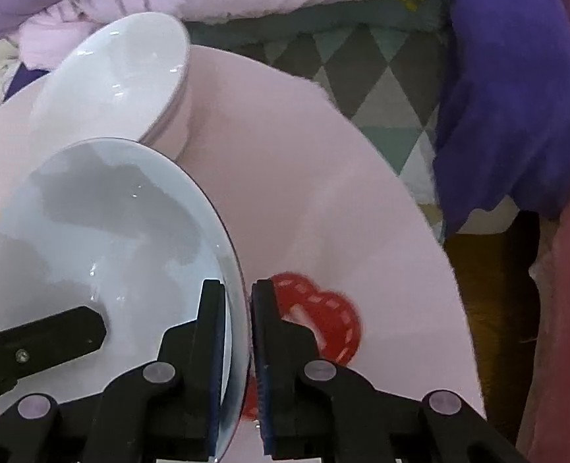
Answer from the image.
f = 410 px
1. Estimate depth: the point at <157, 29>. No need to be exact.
Somewhere near 20cm.
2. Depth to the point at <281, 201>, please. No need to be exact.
Somewhere near 20cm.
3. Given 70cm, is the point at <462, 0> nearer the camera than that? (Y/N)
Y
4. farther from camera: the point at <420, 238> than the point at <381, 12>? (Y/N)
N
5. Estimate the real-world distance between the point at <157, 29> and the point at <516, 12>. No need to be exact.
Just about 36cm.
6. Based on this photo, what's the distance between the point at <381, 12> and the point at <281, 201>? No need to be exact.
Close to 47cm.
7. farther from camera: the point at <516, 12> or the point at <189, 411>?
I'd go with the point at <516, 12>.
